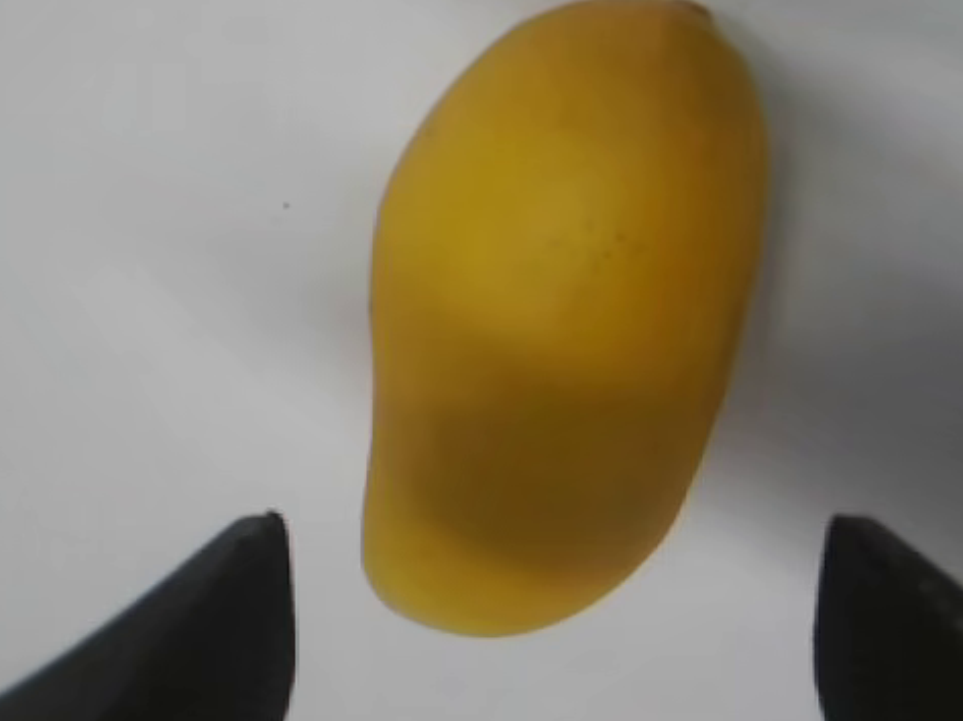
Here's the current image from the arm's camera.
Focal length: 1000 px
- For a student exercise: find the displacement, in the gripper frame, from the fingertips to the mango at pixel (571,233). I need it in cm.
- 0.3 cm right; 3.6 cm up; 4.2 cm forward
